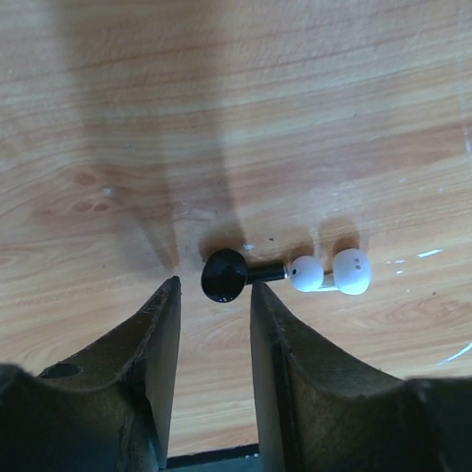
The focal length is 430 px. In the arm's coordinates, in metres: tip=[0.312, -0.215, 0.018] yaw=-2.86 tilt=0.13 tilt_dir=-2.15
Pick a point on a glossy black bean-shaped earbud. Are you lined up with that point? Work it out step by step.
Glossy black bean-shaped earbud: pixel (224, 274)
Where the gripper would land: (215, 289)
Error right in the image ≈ 0.003 m
Error up in the image ≈ 0.007 m
Image right, in the arm's axes = (cos(yaw), sin(yaw)) = (cos(-2.86), sin(-2.86)) = (-0.961, -0.278)
Image up, in the arm's axes = (-sin(yaw), cos(yaw)) = (0.278, -0.961)
Move = error right × image right + error up × image up = 0.003 × (-0.961, -0.278) + 0.007 × (0.278, -0.961) = (-0.001, -0.008) m
New position = tip + move = (0.312, -0.215) + (-0.001, -0.008) = (0.311, -0.223) m
Length of the move = √((-0.001)² + (-0.008)²) = 0.008 m
Lined up (within 0.02 m)? 0.008 < 0.02, so yes
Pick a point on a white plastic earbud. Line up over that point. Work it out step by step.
White plastic earbud: pixel (354, 272)
Where the gripper would land: (215, 289)
Error right in the image ≈ 0.046 m
Error up in the image ≈ 0.009 m
Image right, in the arm's axes = (cos(yaw), sin(yaw)) = (cos(-2.86), sin(-2.86)) = (-0.961, -0.278)
Image up, in the arm's axes = (-sin(yaw), cos(yaw)) = (0.278, -0.961)
Move = error right × image right + error up × image up = 0.046 × (-0.961, -0.278) + 0.009 × (0.278, -0.961) = (-0.042, -0.021) m
New position = tip + move = (0.312, -0.215) + (-0.042, -0.021) = (0.270, -0.236) m
Length of the move = √((-0.042)² + (-0.021)²) = 0.047 m
Lined up before the move (within 0.02 m)? 0.047 ≥ 0.02, so no
